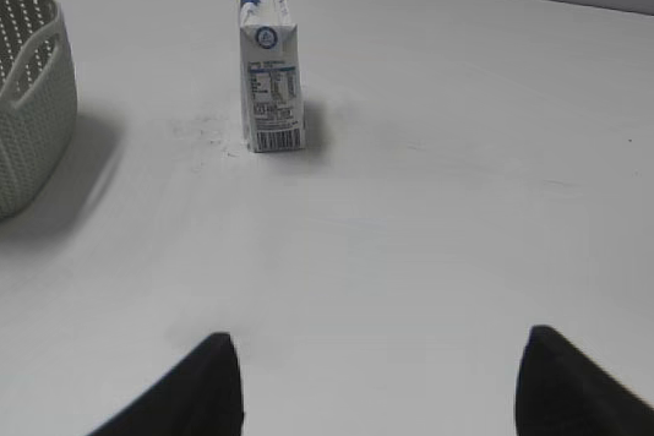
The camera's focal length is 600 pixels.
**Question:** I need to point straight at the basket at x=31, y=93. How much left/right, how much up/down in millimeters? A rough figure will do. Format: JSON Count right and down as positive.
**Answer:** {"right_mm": -201, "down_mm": -12}

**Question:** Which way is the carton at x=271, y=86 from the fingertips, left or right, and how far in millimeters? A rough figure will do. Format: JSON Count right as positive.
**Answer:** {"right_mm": -70}

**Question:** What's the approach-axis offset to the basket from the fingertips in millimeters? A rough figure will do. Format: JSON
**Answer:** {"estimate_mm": 267}

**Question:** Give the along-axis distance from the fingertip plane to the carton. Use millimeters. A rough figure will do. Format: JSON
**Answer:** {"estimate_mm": 323}

